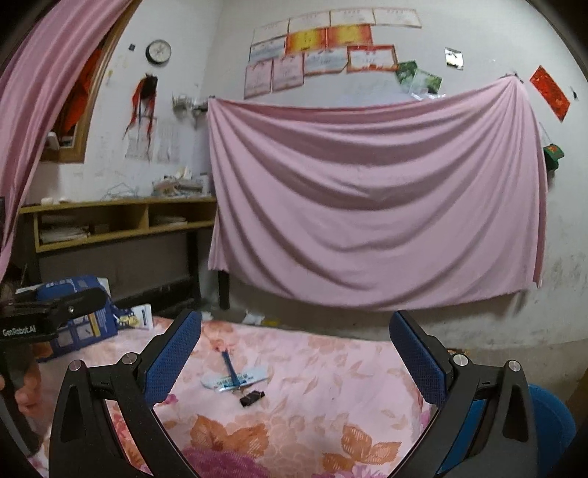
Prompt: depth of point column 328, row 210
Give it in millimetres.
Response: approx. 1024 millimetres

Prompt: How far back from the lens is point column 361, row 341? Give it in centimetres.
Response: approx. 29.7 centimetres

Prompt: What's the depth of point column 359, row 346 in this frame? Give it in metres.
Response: approx. 0.282 metres

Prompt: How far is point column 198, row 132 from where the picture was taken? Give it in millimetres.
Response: approx. 1334 millimetres

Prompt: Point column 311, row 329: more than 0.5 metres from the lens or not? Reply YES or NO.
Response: YES

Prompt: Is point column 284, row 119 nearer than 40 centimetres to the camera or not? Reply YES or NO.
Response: NO

